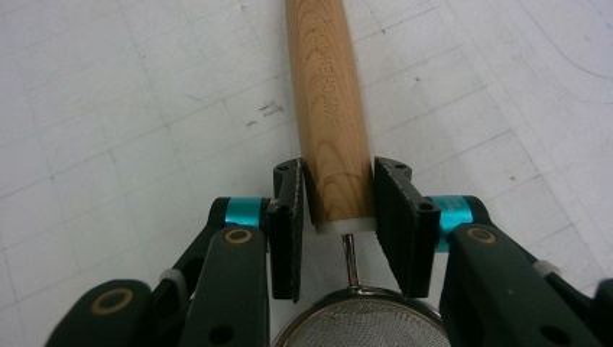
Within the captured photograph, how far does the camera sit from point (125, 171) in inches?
4.77

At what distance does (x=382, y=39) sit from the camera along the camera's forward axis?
5.07 inches

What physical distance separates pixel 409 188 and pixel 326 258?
0.050m

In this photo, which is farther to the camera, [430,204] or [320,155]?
[320,155]

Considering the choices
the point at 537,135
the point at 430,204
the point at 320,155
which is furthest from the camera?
the point at 537,135

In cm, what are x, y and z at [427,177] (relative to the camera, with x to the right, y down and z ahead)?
(4.5, 0.2, 11.7)

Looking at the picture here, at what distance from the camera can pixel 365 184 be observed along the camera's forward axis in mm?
89

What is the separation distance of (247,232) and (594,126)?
136 mm

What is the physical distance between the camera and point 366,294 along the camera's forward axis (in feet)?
0.274

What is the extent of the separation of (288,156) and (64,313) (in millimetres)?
98

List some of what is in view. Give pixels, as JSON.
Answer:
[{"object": "small mesh strainer", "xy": [362, 321]}]

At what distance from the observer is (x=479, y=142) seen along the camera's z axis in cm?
11.9

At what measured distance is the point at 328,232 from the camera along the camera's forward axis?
0.087m

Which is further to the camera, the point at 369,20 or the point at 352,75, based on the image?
the point at 369,20

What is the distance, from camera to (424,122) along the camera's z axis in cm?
12.1

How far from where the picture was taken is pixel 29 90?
0.130 metres

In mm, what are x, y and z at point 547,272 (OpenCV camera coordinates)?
(47, 19, 61)
